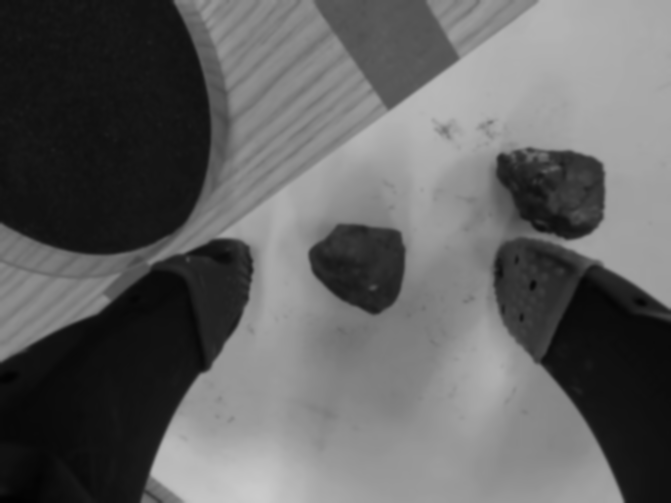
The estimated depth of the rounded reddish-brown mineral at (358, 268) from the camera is 9.9 cm.
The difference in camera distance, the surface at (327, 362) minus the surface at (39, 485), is 8.5 cm.
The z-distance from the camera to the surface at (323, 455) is 15.3 cm.
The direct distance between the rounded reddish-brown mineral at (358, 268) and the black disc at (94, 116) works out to 7.6 cm.
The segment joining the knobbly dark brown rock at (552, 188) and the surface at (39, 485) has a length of 9.9 cm.
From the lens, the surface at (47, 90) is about 10.1 cm away.
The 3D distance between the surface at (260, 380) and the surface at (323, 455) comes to 4.0 cm.
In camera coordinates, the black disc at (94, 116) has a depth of 10.3 cm.
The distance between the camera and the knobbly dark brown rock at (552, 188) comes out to 8.7 cm.
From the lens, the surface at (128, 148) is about 10.6 cm away.
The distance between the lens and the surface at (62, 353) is 6.6 cm.
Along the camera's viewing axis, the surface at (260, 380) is 14.0 cm out.
